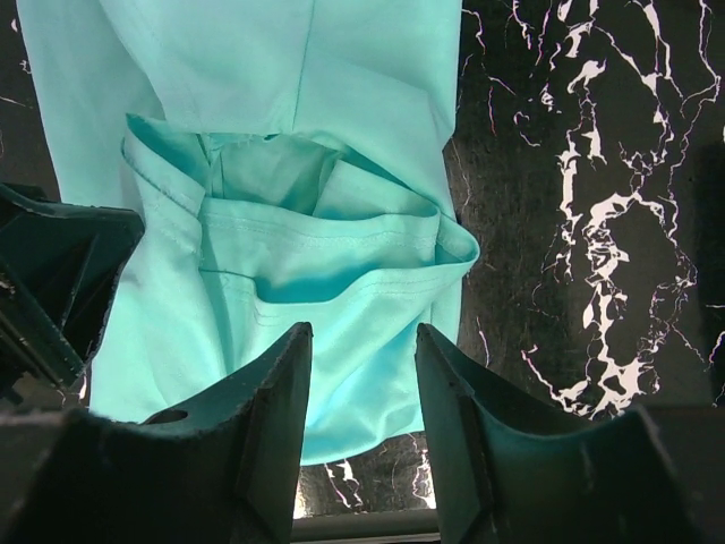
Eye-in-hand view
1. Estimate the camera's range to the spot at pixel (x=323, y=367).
26.4cm
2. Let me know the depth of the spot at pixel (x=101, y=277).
18.4cm
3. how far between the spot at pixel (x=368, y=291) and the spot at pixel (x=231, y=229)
8.9cm
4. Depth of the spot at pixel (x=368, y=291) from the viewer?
24.5cm
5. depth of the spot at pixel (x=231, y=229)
26.0cm
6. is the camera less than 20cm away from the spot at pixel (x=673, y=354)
nope
